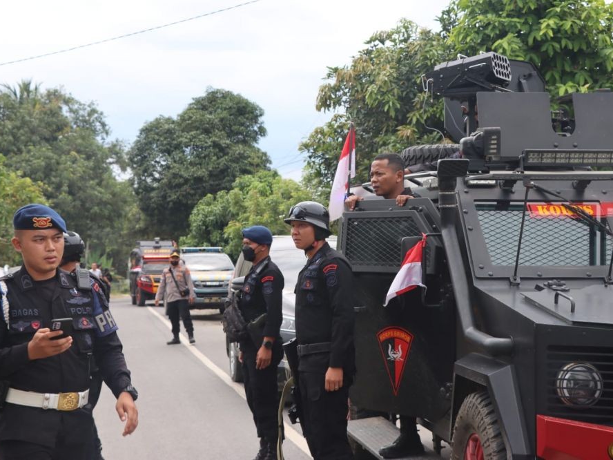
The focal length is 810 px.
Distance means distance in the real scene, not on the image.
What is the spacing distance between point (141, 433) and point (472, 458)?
4937 mm

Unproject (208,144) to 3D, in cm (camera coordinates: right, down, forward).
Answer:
(-498, -431, 4092)

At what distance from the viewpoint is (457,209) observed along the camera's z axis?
4.91 metres

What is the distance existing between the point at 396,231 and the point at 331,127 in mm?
10414

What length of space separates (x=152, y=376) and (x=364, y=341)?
6.91 m

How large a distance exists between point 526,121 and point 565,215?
106cm

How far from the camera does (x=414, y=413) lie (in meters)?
5.50

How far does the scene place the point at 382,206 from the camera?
19.6 feet

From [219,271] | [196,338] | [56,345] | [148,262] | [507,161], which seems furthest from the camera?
[148,262]

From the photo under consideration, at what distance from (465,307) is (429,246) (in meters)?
0.53

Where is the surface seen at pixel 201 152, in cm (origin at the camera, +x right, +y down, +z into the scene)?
(-537, -396, 4129)

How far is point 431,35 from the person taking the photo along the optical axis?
15.0 m

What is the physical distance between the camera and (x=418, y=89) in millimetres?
14241

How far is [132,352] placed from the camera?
15.0 meters

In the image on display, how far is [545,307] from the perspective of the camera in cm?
410

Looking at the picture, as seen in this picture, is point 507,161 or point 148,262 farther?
point 148,262

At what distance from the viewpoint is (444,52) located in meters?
14.2

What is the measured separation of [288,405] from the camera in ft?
29.8

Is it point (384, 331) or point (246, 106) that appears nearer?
point (384, 331)

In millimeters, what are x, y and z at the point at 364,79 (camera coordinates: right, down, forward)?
(1103, -2853, 15309)

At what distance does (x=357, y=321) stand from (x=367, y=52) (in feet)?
34.8

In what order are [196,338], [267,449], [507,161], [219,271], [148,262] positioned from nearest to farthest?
[507,161] → [267,449] → [196,338] → [219,271] → [148,262]
